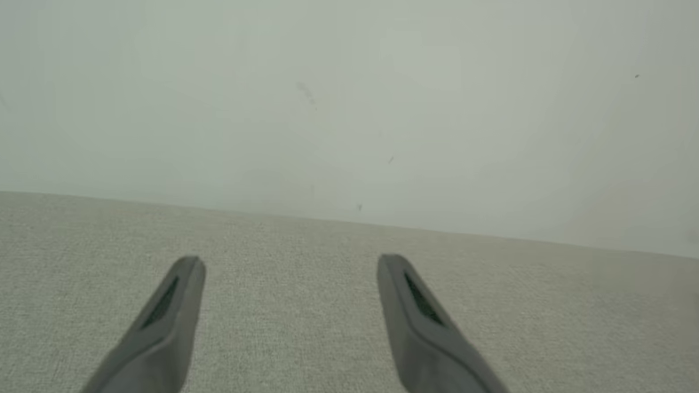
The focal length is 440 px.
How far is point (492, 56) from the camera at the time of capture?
0.669 meters

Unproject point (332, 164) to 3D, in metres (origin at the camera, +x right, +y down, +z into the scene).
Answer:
(-0.029, -0.049, 0.679)

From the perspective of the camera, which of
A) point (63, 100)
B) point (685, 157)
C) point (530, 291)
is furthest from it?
point (685, 157)

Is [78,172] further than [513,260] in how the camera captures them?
Yes

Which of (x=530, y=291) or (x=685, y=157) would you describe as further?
(x=685, y=157)

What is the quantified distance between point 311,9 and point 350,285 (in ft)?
1.297

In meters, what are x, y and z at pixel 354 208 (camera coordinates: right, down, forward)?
(0.006, 0.019, 0.727)

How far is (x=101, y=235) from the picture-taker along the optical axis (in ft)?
1.041

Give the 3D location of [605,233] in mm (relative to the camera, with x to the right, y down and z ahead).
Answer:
(477, 71, 905)

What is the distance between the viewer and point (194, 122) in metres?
0.587

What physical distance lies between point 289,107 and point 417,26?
203 mm

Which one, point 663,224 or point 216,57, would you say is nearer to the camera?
point 216,57

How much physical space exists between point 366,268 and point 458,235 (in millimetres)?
137

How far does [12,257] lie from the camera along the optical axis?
271 millimetres

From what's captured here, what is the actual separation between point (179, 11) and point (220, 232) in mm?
324

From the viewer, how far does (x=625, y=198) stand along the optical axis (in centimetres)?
87.5

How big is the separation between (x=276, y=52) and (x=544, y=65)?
401 mm

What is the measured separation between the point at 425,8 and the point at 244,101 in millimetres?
273

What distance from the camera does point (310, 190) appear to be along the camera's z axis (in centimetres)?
68.8

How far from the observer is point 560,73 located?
71.4 cm

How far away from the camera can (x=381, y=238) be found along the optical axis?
41.1cm

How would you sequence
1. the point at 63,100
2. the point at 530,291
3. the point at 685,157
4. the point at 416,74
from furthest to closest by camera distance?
the point at 685,157 → the point at 416,74 → the point at 63,100 → the point at 530,291

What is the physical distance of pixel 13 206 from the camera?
1.101 feet
